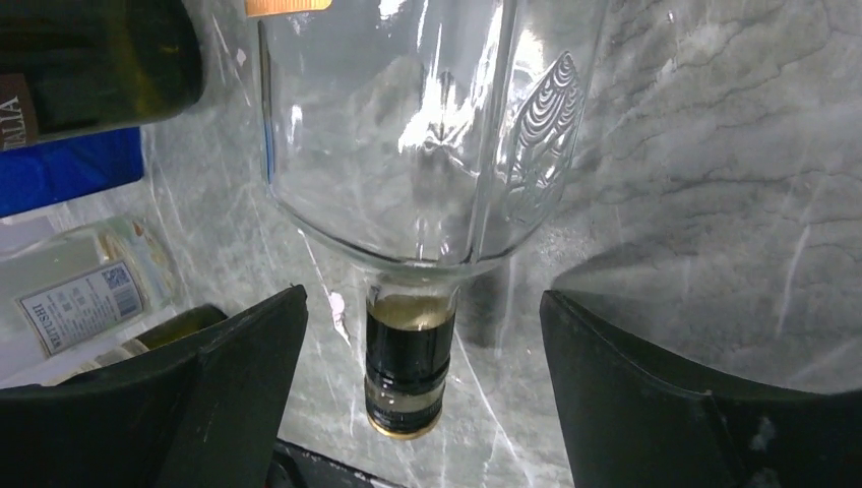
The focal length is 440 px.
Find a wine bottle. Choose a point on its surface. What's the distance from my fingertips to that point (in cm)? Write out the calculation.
Where the fingertips would meet: pixel (421, 297), depth ≈ 14.9 cm
Wine bottle: pixel (90, 279), depth ≈ 31.1 cm
Ahead = object depth - fingertip depth = 31.1 - 14.9 = 16.2 cm
Right of the fingertips ≈ -24.2 cm
Down from the fingertips ≈ 0.8 cm
Straight-line distance = sqrt(ahead^2 + right^2 + down^2) = sqrt(16.2^2 + (-24.2)^2 + 0.8^2) = 29.1 cm
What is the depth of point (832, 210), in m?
0.099
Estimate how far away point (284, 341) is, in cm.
12.8
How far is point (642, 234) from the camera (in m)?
0.126
